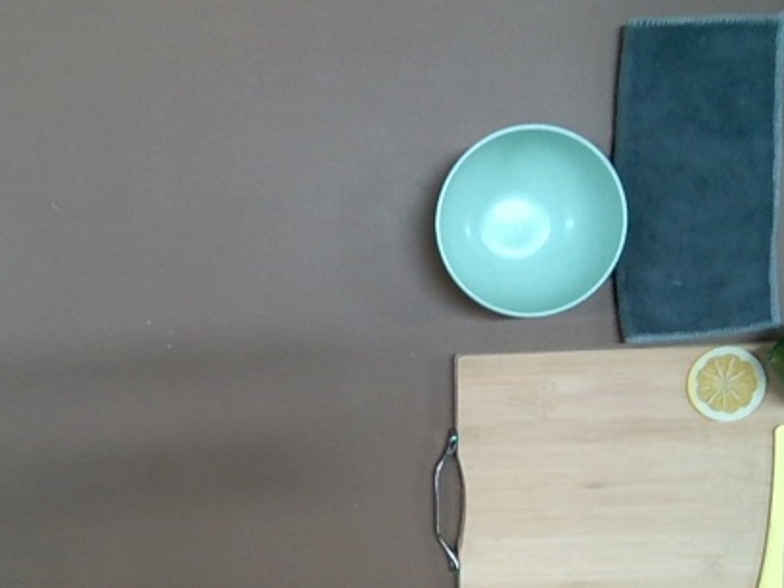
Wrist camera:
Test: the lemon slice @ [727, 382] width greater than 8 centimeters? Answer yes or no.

No.

